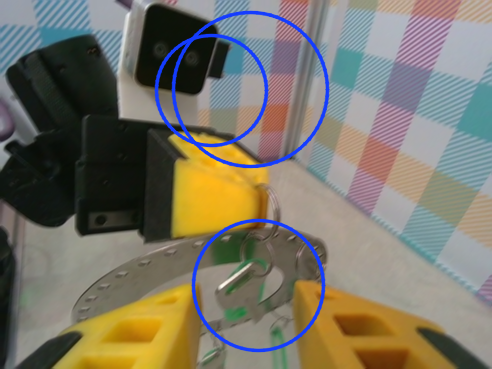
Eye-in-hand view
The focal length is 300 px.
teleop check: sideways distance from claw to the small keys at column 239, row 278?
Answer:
Left: 3 mm
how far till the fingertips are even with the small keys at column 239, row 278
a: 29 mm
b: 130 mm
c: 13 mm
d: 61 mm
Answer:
a: 29 mm
